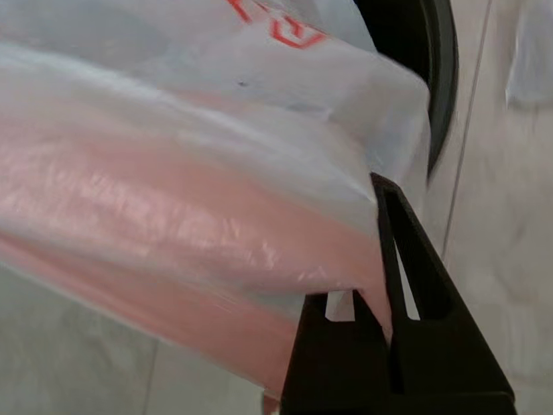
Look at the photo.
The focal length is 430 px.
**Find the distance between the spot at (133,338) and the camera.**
54.9 cm

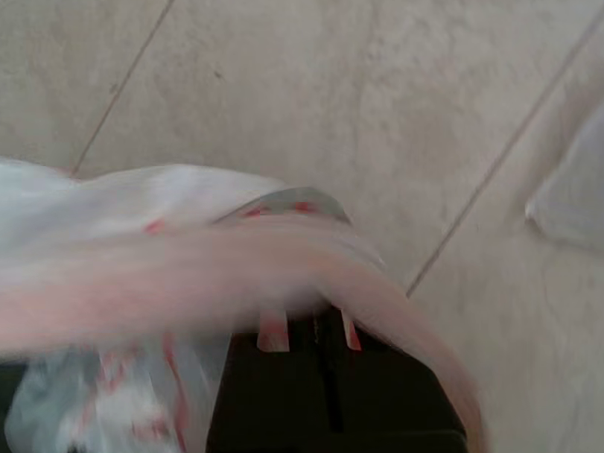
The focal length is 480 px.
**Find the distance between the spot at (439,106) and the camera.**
37.1 cm

